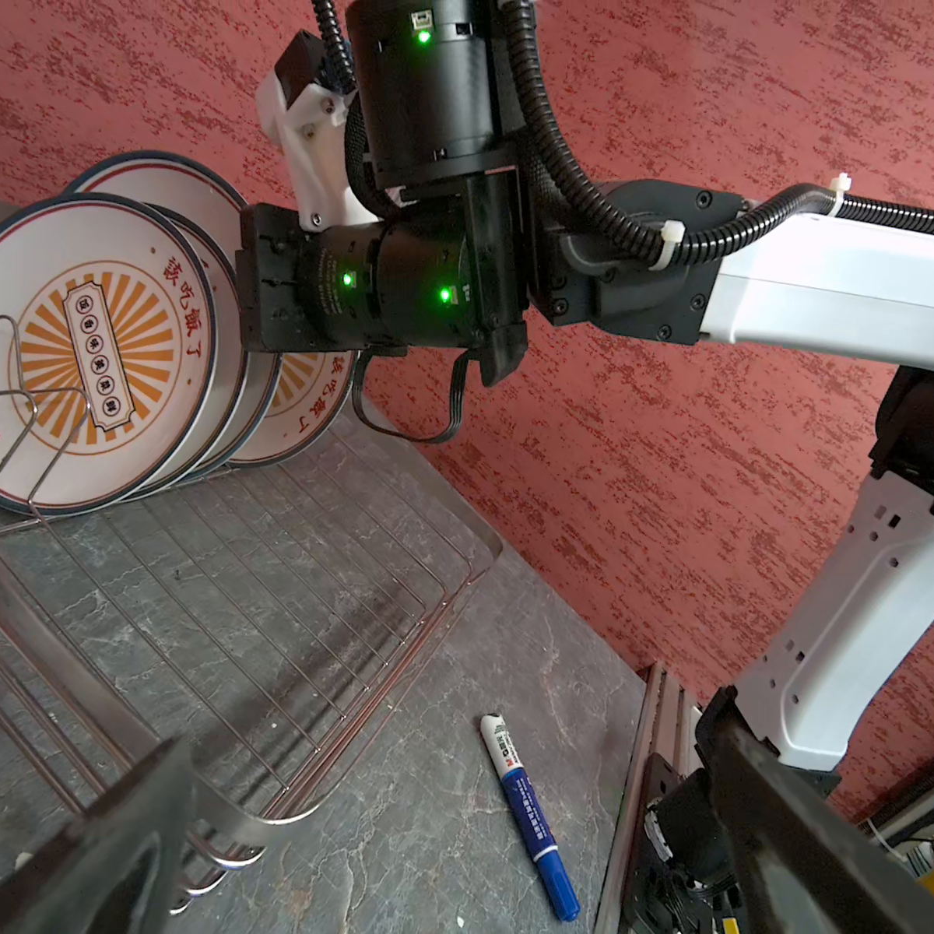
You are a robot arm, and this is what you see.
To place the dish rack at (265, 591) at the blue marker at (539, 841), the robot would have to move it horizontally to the right in the image.
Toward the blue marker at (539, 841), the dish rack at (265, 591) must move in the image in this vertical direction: down.
